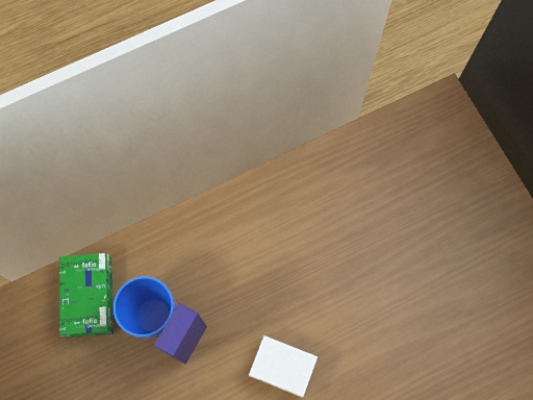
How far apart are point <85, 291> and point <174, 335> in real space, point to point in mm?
202
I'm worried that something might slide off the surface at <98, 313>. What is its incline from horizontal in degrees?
0
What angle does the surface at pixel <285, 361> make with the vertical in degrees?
90
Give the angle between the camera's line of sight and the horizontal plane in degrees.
74
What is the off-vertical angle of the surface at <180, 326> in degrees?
90
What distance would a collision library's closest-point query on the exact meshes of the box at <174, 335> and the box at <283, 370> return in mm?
87
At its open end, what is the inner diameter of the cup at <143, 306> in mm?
78
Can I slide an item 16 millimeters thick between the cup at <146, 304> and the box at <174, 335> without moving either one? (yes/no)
No
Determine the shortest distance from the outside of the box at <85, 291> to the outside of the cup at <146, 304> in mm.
25
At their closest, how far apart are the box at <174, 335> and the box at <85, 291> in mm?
91
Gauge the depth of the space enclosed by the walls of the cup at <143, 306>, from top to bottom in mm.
96
